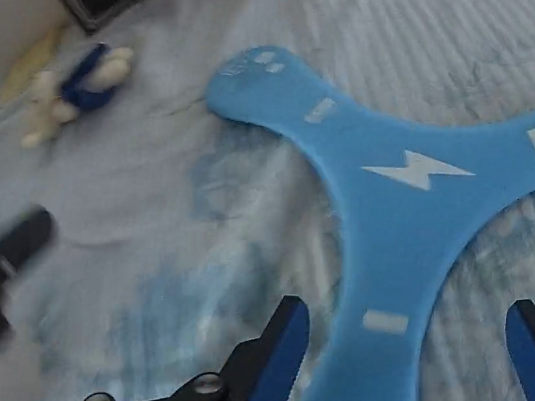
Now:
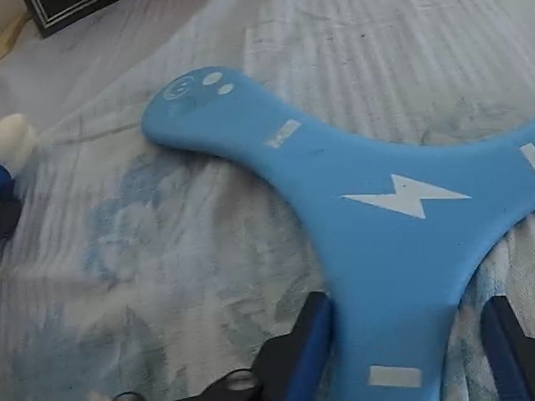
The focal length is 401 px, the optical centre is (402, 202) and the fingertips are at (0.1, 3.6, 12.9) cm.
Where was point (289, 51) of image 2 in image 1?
[346, 11]
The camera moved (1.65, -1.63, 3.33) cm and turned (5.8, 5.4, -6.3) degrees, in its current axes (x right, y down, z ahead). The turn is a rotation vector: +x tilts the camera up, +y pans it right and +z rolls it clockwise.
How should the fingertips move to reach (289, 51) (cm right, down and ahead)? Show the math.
Same point in image 1: (346, 11)
Lens distortion: too large to triangulate
Estimated depth ≈ 19.4 cm
Right of the camera ≈ -5.9 cm
Down from the camera ≈ -8.0 cm
From the fingertips = (right, down, depth) - fingertips = (-5.9, -8.0, 19.4) - (0.1, 3.6, 12.9) = (-6.0, -11.6, 6.5) cm
If I closed now, would that point be between the fingertips? no
